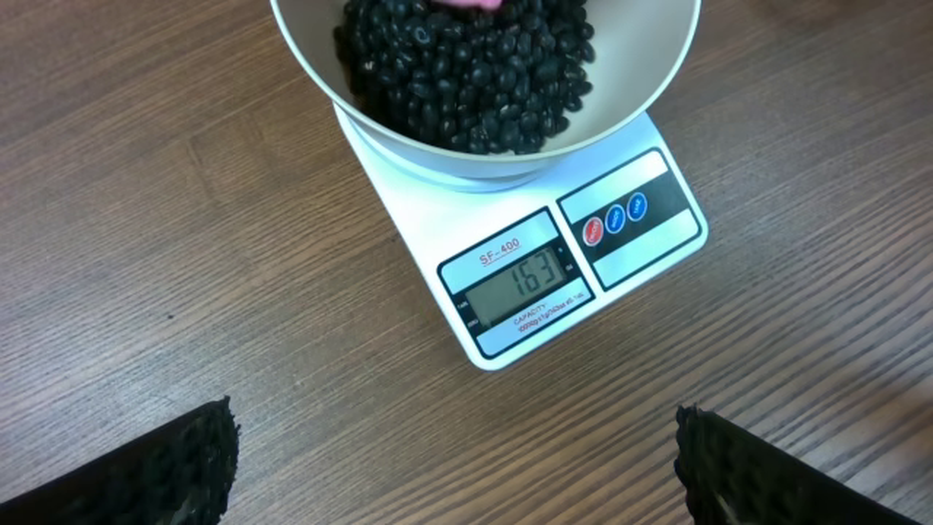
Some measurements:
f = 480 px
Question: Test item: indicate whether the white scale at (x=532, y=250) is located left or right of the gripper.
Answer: right

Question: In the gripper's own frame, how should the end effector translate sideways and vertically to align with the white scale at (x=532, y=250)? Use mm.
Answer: 34 millimetres right and 30 millimetres down

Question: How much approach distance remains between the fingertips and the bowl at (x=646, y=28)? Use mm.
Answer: roughly 165 millimetres

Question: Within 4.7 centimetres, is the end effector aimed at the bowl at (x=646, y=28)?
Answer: no

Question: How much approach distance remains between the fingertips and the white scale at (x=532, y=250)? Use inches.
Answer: roughly 6.1 inches

